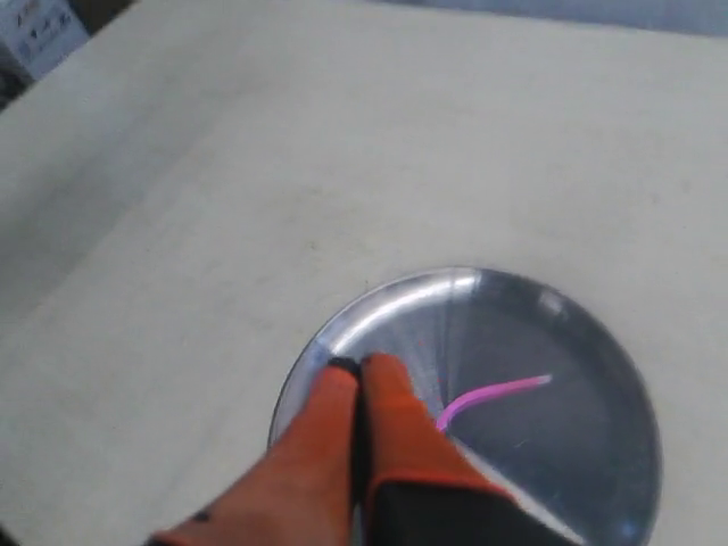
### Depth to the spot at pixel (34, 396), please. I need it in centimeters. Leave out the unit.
50.7

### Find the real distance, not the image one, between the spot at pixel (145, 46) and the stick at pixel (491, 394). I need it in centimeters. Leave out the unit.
75.4

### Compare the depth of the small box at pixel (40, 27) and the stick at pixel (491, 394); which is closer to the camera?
stick

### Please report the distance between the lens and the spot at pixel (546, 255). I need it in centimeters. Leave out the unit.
46.7

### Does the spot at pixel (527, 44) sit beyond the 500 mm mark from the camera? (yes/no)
yes

